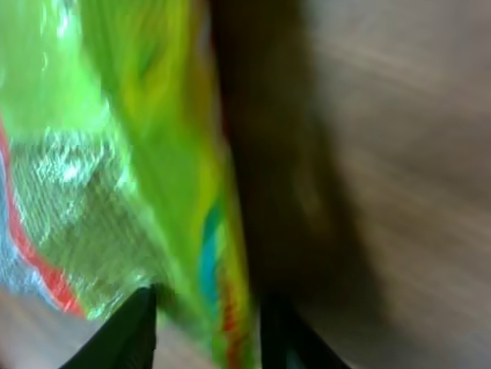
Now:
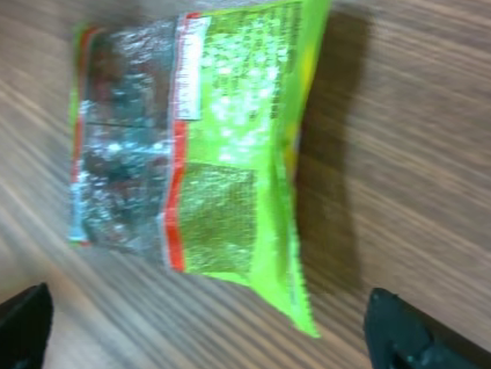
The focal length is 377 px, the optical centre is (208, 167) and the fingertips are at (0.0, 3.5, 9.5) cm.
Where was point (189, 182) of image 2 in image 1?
[21, 177]
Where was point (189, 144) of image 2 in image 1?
out of view
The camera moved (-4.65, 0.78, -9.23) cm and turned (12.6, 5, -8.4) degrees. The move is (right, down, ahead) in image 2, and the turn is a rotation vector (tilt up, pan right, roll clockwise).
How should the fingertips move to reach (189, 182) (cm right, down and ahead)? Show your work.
Same point in image 1: (21, 177)
Lens distortion: small
With the camera's turn undone = (21, 177) rotated by (-12.6, -5, 8.4) degrees = (-33, 232)
Disparity in x = -33 - 189 = -222 px
Pixels from centre = -33 - 208 = -241 px
Depth = (focal length * move right - pixels from centre * move ahead) / disparity = (377 * (-4.65) - (-241) * (-9.23)) / (-222) = (-1753.05 - 2224.43) / (-222) = -3977.48 / (-222) = 17.9 cm
Right of the camera = (x - centre x) * depth / focal length = (189 - 208) * 17.9 / 377 = -0.9 cm
Down from the camera = (y - centre y) * depth / focal length = (182 - 167) * 17.9 / 377 = 0.7 cm
From the fingertips = (right, down, depth) - fingertips = (-0.9, 0.7, 17.9) - (0.0, 3.5, 9.5) = (-0.9, -2.8, 8.4) cm
Would the fingertips close on that exact spot? no
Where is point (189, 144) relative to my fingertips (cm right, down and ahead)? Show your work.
Same point in image 1: out of view, so can't triangulate
Estimated depth ≈ 17.8 cm
Right of the camera = (x - centre x) * depth / focal length = (189 - 208) * 17.8 / 377 = -0.9 cm
Down from the camera = (y - centre y) * depth / focal length = (144 - 167) * 17.8 / 377 = -1.1 cm
From the fingertips = (right, down, depth) - fingertips = (-0.9, -1.1, 17.8) - (0.0, 3.5, 9.5) = (-0.9, -4.6, 8.3) cm
Would the fingertips close on that exact spot? no
